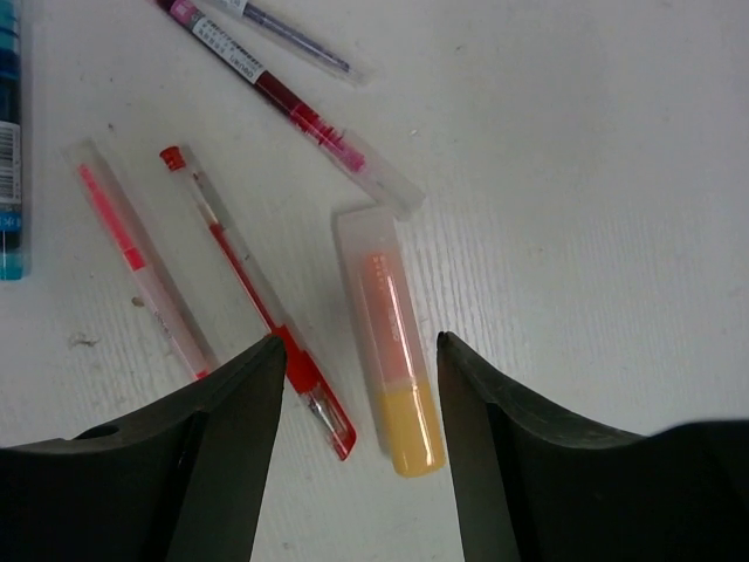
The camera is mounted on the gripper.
Query: Would moving the gripper rightward in the image take it from the pale orange highlighter near 368,239 toward the barcode near 8,131?
Result: no
Query: Turning the camera which way, right or left, would fail to move the barcode near 8,131 toward the centre of the frame?
Result: right
Query: If a scanner read this picture from top to bottom, which of the pale orange highlighter near 368,239 or the barcode near 8,131 would get scanned first?
Result: the barcode
Query: After applying np.flipud to the image, which would appear lower, the pale orange highlighter near 368,239 or the barcode near 8,131?
Result: the barcode
